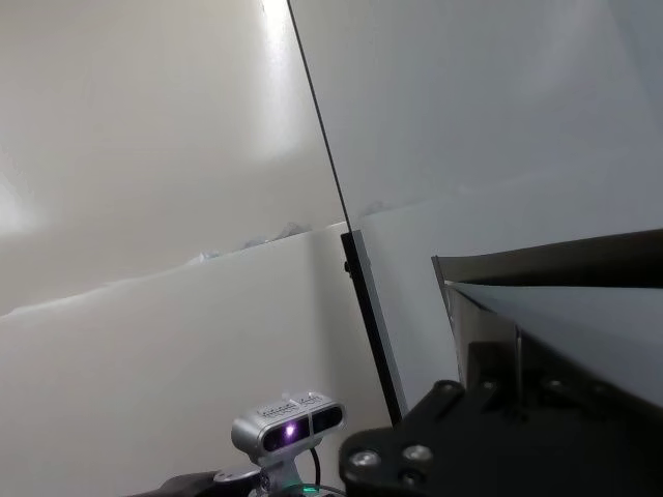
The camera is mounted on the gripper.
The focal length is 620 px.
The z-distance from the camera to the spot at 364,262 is 89.6 centimeters.
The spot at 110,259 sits 131.8 centimeters from the camera.
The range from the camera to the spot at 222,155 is 135.1 centimeters.
